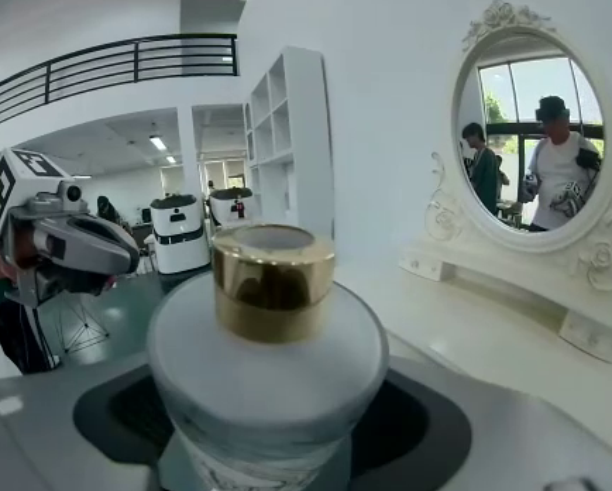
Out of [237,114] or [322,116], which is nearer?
[322,116]

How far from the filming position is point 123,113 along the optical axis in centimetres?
231.0

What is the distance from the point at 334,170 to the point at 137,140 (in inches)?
193.87

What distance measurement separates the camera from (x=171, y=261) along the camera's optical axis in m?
2.273

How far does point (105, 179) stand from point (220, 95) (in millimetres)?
3557

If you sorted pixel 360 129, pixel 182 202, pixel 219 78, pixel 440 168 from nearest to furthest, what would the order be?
pixel 440 168
pixel 360 129
pixel 182 202
pixel 219 78

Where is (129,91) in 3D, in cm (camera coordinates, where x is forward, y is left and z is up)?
(225.1, 269.8, 256.1)

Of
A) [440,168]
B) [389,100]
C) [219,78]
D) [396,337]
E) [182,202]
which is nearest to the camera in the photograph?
[396,337]

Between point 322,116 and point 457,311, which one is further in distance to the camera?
point 322,116

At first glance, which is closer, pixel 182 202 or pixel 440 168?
pixel 440 168

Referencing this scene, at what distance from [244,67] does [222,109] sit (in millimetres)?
875

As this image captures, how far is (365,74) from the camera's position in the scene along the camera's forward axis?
38.04 inches

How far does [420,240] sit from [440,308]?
34.7cm

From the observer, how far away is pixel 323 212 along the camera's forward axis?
4.806ft

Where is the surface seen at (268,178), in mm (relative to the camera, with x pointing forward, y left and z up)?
(2056, 360, 674)

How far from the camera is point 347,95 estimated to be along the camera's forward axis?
3.738 ft

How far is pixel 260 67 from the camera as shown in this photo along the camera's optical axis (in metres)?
2.093

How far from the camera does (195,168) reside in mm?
3050

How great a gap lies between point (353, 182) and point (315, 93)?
2.126 feet

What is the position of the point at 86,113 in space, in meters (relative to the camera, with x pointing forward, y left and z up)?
(2.007, 3.402, 2.232)

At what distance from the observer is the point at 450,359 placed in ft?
1.311

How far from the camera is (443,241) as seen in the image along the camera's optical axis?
2.523ft

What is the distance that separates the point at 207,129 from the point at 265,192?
10.570 feet
